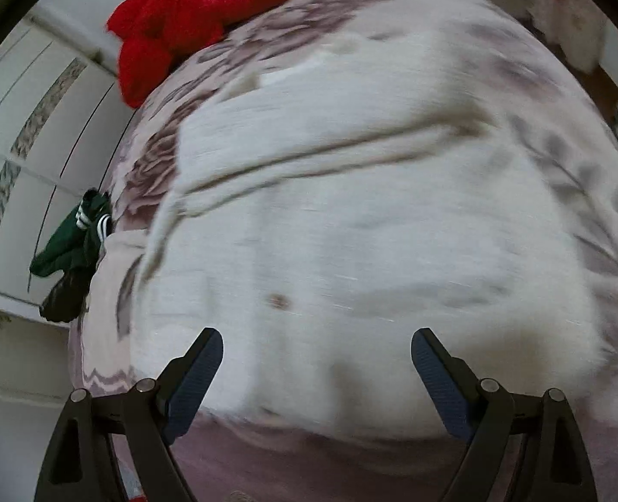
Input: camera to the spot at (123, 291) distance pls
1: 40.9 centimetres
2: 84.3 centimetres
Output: 1
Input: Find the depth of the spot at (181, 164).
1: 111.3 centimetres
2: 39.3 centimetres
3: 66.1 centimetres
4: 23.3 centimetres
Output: 2
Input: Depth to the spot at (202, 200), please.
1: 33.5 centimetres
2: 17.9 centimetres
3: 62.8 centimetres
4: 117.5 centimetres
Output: 1
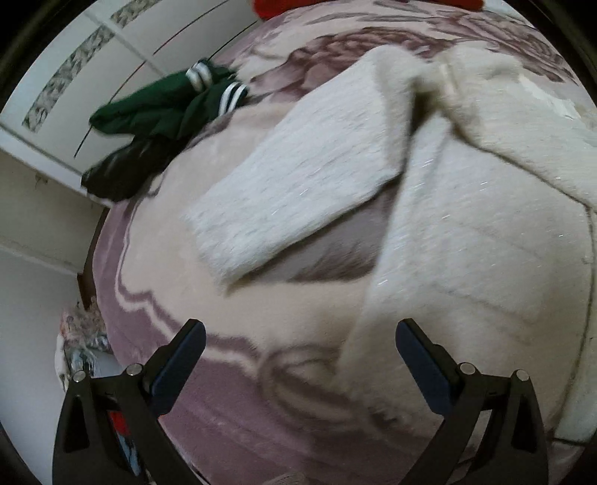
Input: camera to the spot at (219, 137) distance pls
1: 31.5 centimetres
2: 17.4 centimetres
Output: 1
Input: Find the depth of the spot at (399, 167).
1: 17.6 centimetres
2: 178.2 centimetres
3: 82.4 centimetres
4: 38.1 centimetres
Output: 1
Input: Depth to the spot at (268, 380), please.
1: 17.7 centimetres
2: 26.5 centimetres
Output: 1
